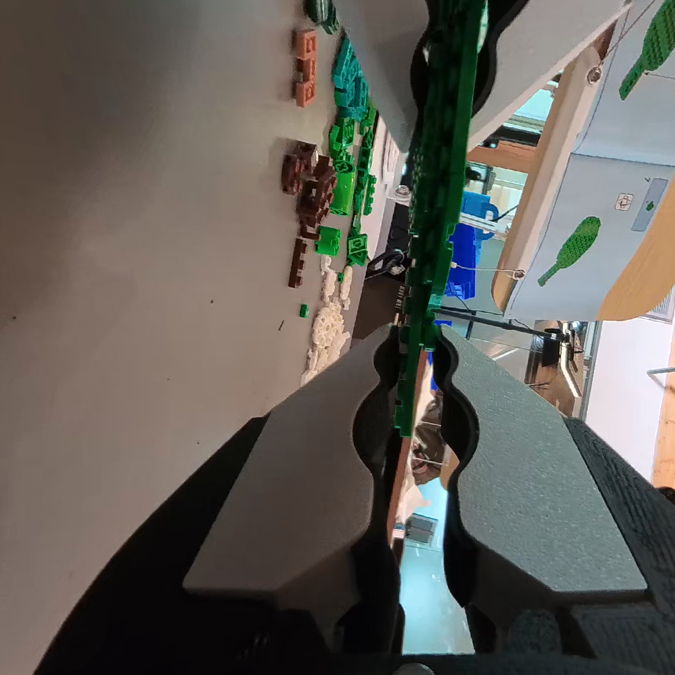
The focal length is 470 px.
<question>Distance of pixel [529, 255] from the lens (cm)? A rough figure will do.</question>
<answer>The camera is 47cm from pixel [529, 255].</answer>
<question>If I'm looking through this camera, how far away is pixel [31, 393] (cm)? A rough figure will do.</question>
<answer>9cm from the camera.</answer>
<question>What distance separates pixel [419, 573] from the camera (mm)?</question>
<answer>3788mm, roughly.</answer>
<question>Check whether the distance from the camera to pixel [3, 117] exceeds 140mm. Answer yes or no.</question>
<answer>no</answer>
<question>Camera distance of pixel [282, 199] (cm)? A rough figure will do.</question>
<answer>It's about 21cm away.</answer>
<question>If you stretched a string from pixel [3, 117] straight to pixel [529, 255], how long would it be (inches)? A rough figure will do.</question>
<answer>Roughly 18in in a straight line.</answer>
